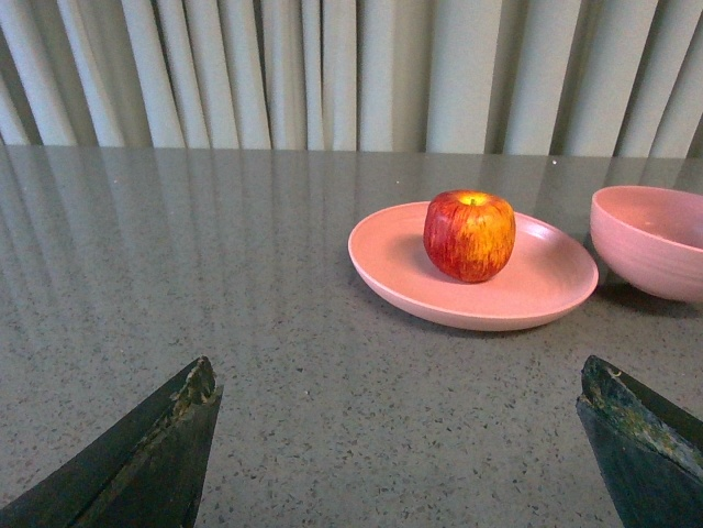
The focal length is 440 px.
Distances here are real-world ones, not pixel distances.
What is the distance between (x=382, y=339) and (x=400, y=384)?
4.3 cm

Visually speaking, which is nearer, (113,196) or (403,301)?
(403,301)

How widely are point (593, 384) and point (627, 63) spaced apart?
0.731 metres

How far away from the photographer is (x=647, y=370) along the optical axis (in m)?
0.273

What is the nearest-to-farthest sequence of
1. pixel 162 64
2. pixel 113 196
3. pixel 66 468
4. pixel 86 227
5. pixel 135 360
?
pixel 66 468
pixel 135 360
pixel 86 227
pixel 113 196
pixel 162 64

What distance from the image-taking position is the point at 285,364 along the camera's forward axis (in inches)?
10.63

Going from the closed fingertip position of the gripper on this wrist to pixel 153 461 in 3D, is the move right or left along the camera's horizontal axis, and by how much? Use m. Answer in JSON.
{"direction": "left", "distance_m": 0.042}

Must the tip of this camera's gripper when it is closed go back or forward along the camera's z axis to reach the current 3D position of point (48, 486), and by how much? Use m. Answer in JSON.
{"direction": "back", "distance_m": 0.039}

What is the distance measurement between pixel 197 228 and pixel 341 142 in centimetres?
34.4

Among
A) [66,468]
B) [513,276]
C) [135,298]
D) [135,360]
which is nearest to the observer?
[66,468]

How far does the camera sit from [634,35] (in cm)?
61.9

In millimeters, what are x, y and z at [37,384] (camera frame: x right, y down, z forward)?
(-181, 66, 251)

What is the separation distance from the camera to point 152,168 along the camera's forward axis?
617 millimetres

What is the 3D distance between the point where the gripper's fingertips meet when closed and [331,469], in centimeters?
12.9

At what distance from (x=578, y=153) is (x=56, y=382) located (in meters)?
0.770

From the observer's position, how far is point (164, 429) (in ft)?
0.249

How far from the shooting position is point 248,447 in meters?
0.216

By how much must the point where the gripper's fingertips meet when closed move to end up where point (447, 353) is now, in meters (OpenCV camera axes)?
(0.053, 0.032, 0.180)

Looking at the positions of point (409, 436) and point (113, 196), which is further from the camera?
point (113, 196)

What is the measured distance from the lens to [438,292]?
33.8cm

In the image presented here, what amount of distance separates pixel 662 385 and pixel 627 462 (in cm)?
22.6

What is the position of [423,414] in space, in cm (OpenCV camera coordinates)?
(3.9, 7.8, 23.8)

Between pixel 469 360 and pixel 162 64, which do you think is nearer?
pixel 469 360

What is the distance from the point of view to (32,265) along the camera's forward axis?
0.372m

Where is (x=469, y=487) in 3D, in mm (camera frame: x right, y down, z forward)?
(54, 100, 200)

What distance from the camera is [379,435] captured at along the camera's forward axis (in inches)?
8.84

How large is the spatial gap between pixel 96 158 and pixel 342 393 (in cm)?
60.2
